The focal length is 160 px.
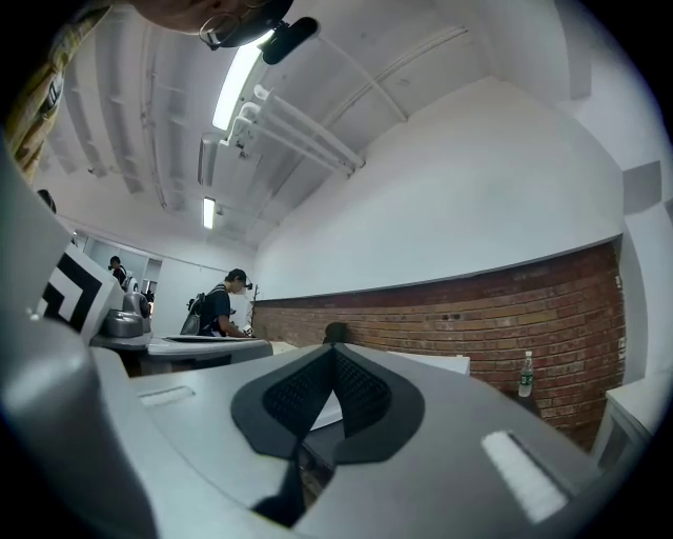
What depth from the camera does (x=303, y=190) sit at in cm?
246.4

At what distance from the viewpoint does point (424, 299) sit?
98.8 centimetres

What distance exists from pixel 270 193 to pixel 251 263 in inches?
101.00

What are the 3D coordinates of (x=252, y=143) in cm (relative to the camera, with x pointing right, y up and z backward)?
(-111.4, 162.0, -165.0)

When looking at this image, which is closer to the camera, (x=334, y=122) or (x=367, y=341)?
(x=367, y=341)

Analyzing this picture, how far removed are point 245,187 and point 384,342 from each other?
2468 mm

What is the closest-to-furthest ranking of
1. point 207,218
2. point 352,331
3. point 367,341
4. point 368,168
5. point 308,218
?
1. point 367,341
2. point 352,331
3. point 368,168
4. point 308,218
5. point 207,218

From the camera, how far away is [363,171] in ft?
5.196

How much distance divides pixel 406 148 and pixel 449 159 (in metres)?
0.472

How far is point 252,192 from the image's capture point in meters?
2.588

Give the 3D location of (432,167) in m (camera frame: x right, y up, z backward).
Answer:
(0.721, 0.731, -0.968)

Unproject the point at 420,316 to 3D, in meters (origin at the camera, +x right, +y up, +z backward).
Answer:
(0.571, -0.349, -0.981)

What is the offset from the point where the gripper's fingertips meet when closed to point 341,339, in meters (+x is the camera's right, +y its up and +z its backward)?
(0.047, -0.581, -1.169)

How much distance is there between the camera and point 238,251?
4.196 metres

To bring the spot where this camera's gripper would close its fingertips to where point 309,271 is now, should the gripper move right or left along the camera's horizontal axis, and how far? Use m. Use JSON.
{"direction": "left", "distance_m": 0.325}

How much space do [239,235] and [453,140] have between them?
16.077ft

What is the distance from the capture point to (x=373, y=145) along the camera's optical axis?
1543 mm

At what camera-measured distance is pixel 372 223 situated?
1317mm

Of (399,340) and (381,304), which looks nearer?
(399,340)

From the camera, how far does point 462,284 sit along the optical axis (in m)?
0.820

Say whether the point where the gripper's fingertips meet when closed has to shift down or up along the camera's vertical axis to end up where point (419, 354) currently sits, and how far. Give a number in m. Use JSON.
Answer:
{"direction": "down", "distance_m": 0.543}

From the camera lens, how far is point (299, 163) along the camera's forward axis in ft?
6.506

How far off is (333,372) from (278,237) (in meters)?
3.439

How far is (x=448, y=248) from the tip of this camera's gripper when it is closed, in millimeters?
983

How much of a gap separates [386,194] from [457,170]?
0.598 metres

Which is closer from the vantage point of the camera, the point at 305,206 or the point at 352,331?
the point at 352,331

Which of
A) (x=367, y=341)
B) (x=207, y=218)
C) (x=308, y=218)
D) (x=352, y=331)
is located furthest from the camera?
(x=207, y=218)
